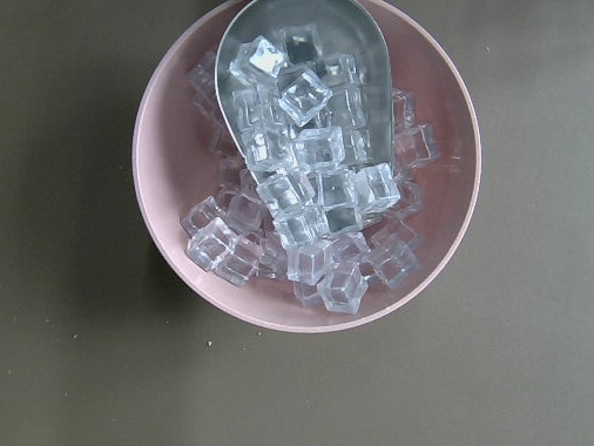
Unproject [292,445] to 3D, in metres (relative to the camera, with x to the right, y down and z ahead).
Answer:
(-0.003, 0.167, 0.403)

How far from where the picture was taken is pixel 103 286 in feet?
1.303

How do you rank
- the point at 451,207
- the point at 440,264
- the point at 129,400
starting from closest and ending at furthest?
the point at 440,264, the point at 451,207, the point at 129,400

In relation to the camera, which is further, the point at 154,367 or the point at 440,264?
the point at 154,367

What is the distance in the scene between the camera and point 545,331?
41.6 centimetres

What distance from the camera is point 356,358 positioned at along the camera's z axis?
16.04 inches

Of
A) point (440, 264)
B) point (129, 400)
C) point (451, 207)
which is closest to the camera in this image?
point (440, 264)

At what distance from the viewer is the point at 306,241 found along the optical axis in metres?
0.326

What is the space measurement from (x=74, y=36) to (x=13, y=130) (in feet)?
0.270

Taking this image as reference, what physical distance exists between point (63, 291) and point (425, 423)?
11.32 inches

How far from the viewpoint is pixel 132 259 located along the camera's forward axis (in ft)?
1.309

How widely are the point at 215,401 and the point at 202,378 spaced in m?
0.020

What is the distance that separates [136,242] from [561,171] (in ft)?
1.069

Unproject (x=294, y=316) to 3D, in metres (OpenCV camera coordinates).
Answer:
(-0.002, 0.056, 0.325)

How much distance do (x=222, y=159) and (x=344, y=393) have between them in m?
0.196

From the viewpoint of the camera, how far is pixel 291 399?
0.404 m

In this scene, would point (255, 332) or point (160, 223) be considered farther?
point (255, 332)

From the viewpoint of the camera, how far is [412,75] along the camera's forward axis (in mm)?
347

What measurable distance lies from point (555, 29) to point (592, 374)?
266 mm

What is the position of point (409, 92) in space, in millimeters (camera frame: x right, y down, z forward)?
(73, -85, 356)

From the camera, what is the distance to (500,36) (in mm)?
418

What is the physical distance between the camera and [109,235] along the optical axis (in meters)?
0.399

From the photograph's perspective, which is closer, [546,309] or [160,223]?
[160,223]
